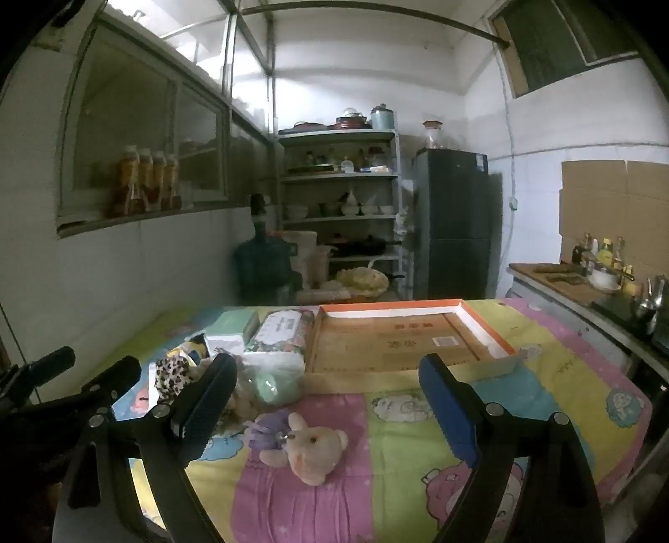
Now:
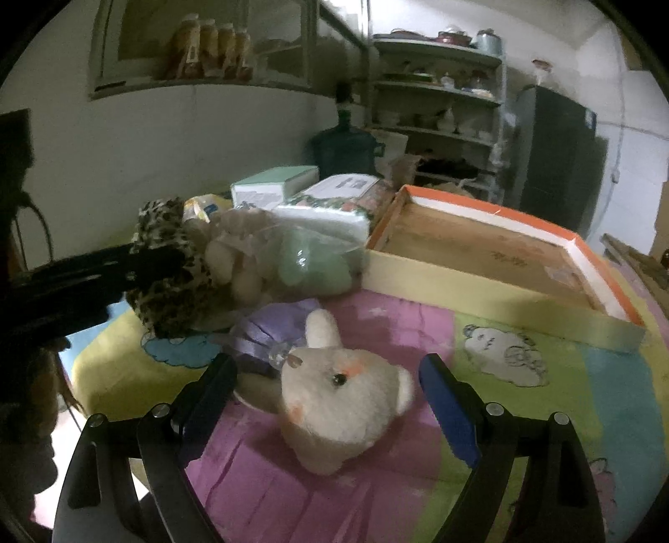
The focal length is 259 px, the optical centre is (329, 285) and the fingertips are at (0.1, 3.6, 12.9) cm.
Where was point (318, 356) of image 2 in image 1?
[300, 433]
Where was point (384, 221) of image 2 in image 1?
[311, 346]
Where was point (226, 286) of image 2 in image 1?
[232, 409]
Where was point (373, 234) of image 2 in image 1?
[306, 361]
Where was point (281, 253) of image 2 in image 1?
[258, 386]
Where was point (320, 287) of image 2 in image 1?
[284, 400]
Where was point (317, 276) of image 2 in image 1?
[282, 395]
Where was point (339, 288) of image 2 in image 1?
[295, 397]
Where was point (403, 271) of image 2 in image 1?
[328, 379]
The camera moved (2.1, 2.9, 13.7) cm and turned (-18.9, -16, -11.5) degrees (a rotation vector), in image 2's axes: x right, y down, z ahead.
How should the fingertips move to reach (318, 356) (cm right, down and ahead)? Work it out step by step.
In image 1: (300, 433)
Lens distortion: too large to triangulate
Estimated depth ≈ 10.2 cm
Right of the camera = (x - centre x) × depth / focal length = (318 - 329) × 10.2 / 259 = -0.4 cm
Down from the camera = (y - centre y) × depth / focal length = (356 - 285) × 10.2 / 259 = 2.8 cm
Offset = (right, down, depth) - fingertips = (-0.4, 2.8, 10.2) - (0.1, 3.6, 12.9) = (-0.5, -0.8, -2.7) cm
Between the fingers? maybe
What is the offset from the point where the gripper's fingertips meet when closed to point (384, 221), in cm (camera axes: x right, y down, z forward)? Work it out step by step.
In image 1: (311, 346)
Lens distortion: too large to triangulate
Estimated depth ≈ 23.4 cm
Right of the camera ≈ 5.2 cm
Down from the camera ≈ -6.0 cm
Offset = (right, down, depth) - fingertips = (5.2, -6.0, 23.4) - (0.1, 3.6, 12.9) = (5.1, -9.6, 10.5) cm
Between the fingers? no
